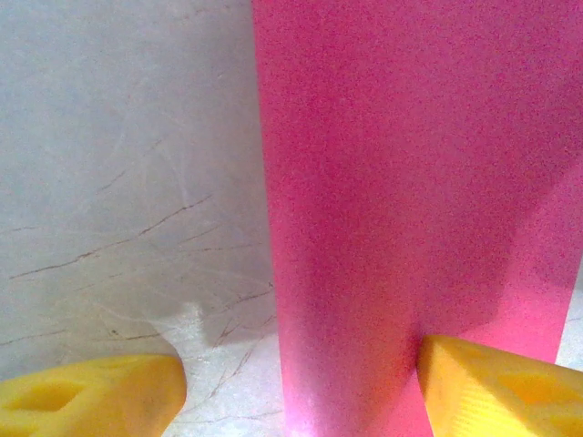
Q1. What's the camera-distance offset of the spot at pixel <320, 406> beyond the spot at pixel <425, 96> (cm)?
A1. 2.3 cm

Q2. Checking: how far is the spot at pixel <110, 130> from my camera right now?
Options: 6.6 cm | 2.5 cm | 4.1 cm | 10.7 cm
A2. 6.6 cm

Q3. How far from the camera would you say the spot at pixel <293, 19> is?
Options: 6.2 cm | 11.3 cm
A3. 6.2 cm

Q4. For this image, is the spot at pixel <447, 265> less than 20 cm away from the camera?
Options: Yes | No
A4. Yes

Q5. Give the depth of the spot at pixel <309, 86> relative to the camera.
Options: 14.9 cm | 9.9 cm | 6.5 cm | 4.3 cm
A5. 6.5 cm

Q6. how far away is the spot at pixel <439, 196> from the camera in this shot
Options: 12.5 cm | 7.8 cm | 3.0 cm | 4.8 cm
A6. 7.8 cm

